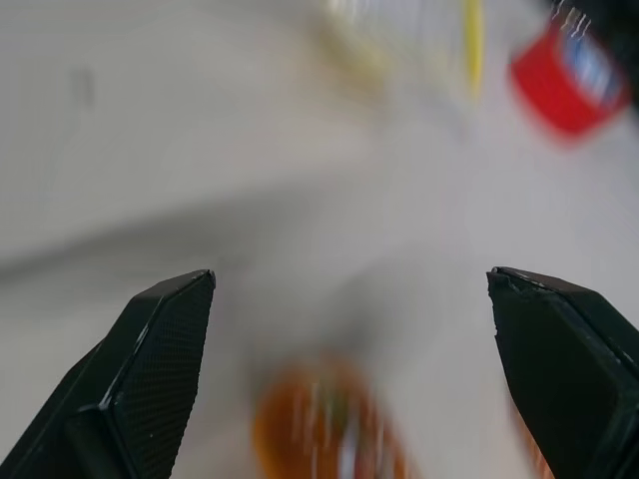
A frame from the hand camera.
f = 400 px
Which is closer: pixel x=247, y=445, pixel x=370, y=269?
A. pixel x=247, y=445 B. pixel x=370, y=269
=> A.
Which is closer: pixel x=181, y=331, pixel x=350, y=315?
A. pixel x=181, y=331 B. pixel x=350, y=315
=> A.
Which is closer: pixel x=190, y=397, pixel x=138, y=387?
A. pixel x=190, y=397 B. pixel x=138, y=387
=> B.
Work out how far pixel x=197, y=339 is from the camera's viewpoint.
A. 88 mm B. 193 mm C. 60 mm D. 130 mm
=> A.
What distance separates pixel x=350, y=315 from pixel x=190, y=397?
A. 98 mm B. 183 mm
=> A.
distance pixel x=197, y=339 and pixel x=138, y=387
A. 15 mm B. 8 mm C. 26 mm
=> C.
